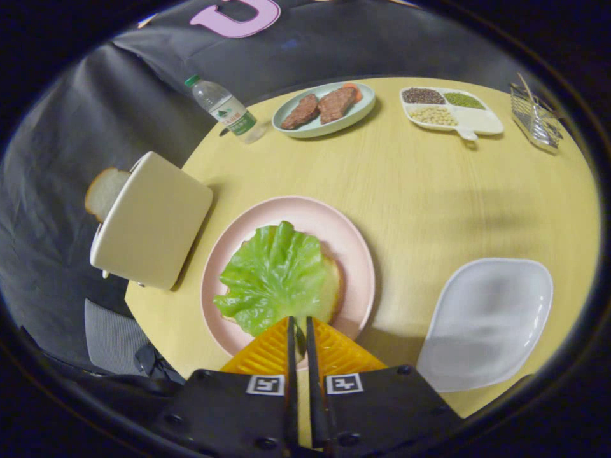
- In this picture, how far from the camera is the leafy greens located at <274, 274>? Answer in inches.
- 7.4 in
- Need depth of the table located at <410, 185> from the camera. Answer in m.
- 0.216 m
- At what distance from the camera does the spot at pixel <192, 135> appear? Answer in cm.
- 70.5 cm
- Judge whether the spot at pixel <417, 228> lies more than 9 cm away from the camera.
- yes
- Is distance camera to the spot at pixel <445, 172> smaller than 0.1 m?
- no
